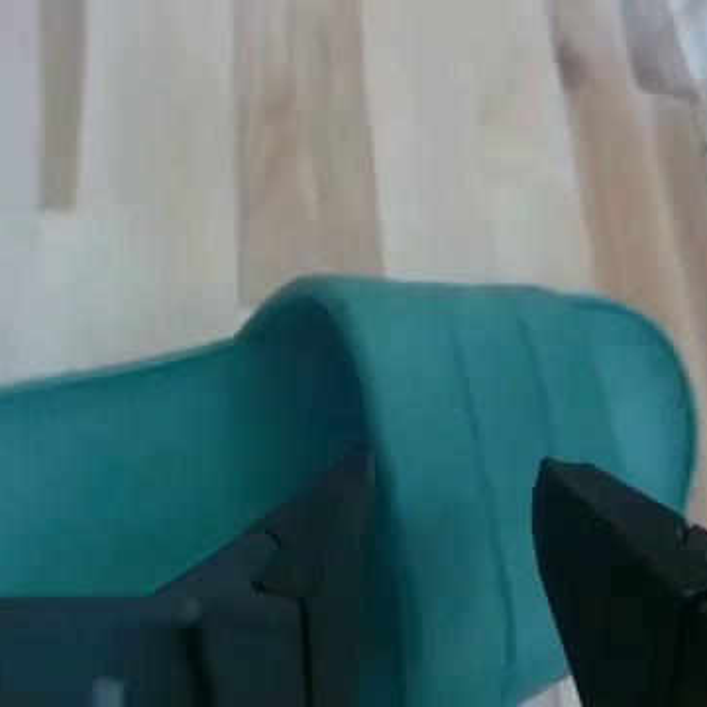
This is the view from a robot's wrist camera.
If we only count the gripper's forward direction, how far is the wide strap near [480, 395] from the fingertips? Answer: 2.6 cm
